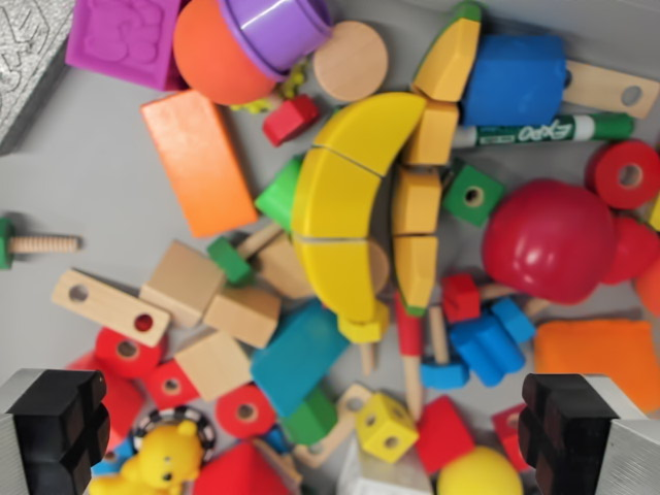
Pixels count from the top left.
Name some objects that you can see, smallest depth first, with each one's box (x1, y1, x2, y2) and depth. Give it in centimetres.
1. purple toy cup: [219, 0, 332, 79], 26.7 cm
2. purple square block: [66, 0, 185, 91], 29.1 cm
3. round wooden disc: [314, 21, 389, 102], 29.8 cm
4. red toy apple: [483, 179, 617, 304], 30.1 cm
5. red toy apple: [601, 216, 660, 285], 32.9 cm
6. round wooden disc: [368, 239, 391, 294], 33.2 cm
7. green expo marker: [453, 113, 634, 148], 33.2 cm
8. orange rectangular block: [141, 90, 258, 237], 33.6 cm
9. wooden strip with holes: [563, 61, 660, 119], 33.7 cm
10. yellow cube with holes: [338, 301, 390, 343], 35.7 cm
11. orange rectangular block: [534, 320, 660, 412], 36.0 cm
12. teal rectangular block: [251, 300, 350, 417], 36.4 cm
13. yellow cube with holes: [356, 393, 419, 464], 37.0 cm
14. yellow bear figurine: [89, 421, 204, 495], 37.6 cm
15. wooden strip with holes: [52, 270, 170, 348], 38.2 cm
16. wooden strip with holes: [252, 438, 303, 487], 39.5 cm
17. wooden strip with holes: [293, 384, 372, 468], 41.1 cm

